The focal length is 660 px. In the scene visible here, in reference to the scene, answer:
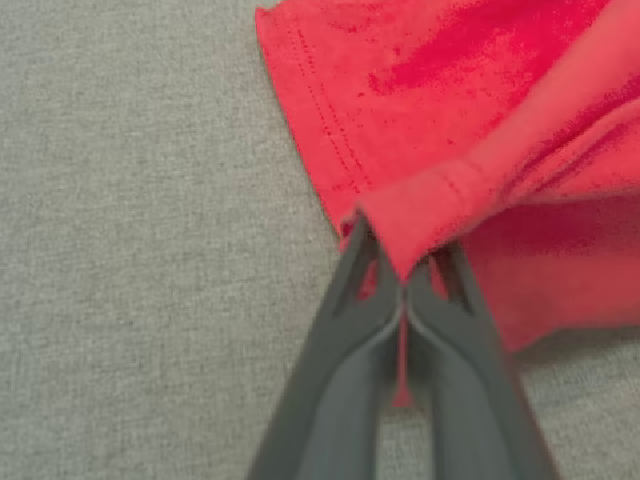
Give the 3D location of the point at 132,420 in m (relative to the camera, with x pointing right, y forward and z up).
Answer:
(-0.049, 0.183, -0.048)

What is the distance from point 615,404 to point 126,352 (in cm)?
13.7

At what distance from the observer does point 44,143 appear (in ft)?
0.777

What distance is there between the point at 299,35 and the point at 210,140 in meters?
0.058

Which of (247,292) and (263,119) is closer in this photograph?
(247,292)

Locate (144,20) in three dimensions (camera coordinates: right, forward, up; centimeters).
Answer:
(-7.3, 27.3, 9.2)

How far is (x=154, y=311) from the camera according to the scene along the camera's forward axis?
198mm

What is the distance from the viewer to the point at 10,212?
22.1 centimetres

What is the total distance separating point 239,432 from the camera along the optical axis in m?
0.179

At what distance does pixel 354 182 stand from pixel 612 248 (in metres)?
0.083

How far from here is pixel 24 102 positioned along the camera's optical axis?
249 mm

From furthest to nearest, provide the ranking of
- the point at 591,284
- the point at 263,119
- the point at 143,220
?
the point at 263,119 → the point at 143,220 → the point at 591,284

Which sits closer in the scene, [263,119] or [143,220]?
[143,220]

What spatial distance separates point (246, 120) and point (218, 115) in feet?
0.036

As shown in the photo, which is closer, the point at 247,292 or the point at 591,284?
the point at 591,284

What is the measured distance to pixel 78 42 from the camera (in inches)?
10.52

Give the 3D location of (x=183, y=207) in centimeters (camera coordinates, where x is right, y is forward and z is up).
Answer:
(-4.4, 21.7, 1.1)

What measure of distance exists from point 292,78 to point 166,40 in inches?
2.34

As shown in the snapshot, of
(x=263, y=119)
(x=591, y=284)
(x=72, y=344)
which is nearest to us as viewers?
(x=591, y=284)

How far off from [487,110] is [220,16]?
0.398 feet

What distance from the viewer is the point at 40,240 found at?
21.5 cm

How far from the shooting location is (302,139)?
0.740ft

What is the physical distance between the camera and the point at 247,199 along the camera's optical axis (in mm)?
217
